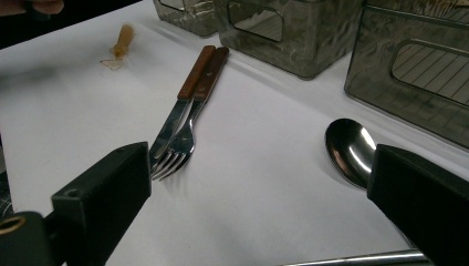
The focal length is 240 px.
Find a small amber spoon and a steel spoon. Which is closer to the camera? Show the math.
Small amber spoon: pixel (122, 39), depth ≈ 36.6 cm
Steel spoon: pixel (350, 149), depth ≈ 16.0 cm
Comparison: 16.0 < 36.6
Closer: steel spoon
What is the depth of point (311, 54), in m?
0.224
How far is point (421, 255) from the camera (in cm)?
12.0
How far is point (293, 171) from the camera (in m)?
0.171
